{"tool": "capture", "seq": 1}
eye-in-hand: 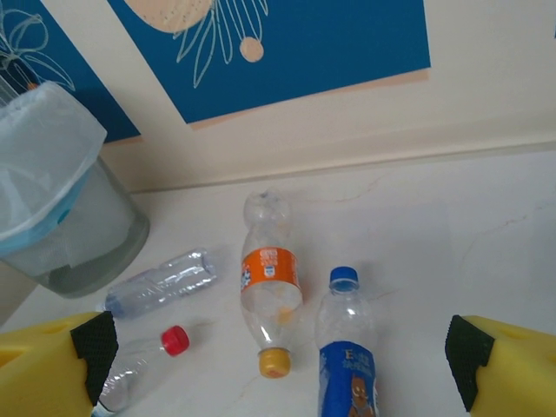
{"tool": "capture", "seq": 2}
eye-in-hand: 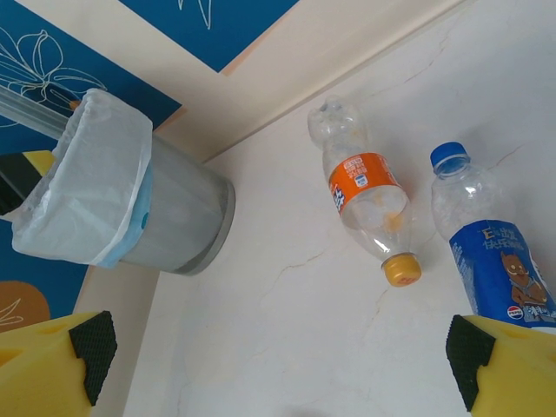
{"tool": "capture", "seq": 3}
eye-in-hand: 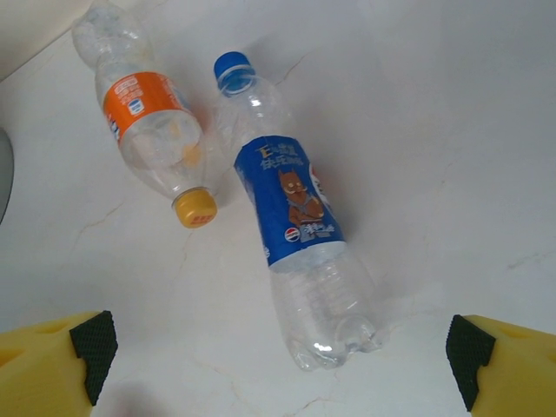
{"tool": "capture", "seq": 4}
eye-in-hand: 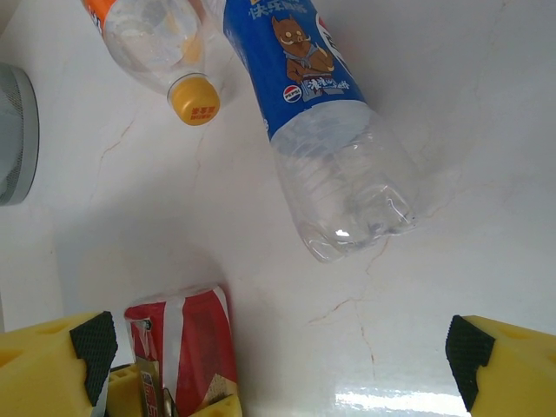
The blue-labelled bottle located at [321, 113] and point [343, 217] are 2 inches apart.
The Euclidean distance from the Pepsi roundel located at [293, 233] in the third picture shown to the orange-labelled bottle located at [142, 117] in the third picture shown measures 6 inches.
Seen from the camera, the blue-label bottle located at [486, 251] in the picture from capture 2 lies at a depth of 9 inches.
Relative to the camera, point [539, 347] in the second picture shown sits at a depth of 3 inches.
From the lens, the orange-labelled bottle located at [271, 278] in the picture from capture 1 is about 14 inches away.
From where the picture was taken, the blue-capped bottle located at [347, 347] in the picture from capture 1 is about 11 inches away.
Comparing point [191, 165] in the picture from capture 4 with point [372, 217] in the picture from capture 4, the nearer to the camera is point [372, 217] in the picture from capture 4.
